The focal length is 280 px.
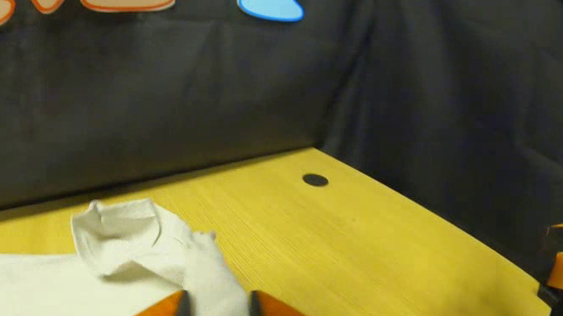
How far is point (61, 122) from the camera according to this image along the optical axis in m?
0.264

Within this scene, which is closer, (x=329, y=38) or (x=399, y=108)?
(x=329, y=38)

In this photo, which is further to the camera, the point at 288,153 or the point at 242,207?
the point at 288,153

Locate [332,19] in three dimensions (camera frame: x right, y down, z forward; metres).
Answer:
(0.112, -0.304, 0.465)

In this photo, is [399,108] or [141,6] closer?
[141,6]

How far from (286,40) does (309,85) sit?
11.3cm

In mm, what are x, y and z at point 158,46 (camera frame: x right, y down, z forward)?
(-150, -171, 303)

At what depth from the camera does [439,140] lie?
529mm

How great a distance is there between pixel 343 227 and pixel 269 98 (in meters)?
0.269

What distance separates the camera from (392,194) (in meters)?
0.508

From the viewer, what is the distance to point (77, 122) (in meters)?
0.280

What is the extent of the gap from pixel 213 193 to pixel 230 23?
299 mm

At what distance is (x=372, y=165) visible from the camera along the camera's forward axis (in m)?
0.657

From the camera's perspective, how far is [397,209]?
0.460 m

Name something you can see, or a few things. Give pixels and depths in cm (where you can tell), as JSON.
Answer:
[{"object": "yellow wooden table", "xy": [359, 252], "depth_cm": 33.9}, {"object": "white trousers", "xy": [45, 302]}]

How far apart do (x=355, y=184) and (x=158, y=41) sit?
1.440ft

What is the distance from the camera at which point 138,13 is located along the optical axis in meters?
0.261

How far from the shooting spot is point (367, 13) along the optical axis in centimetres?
50.8
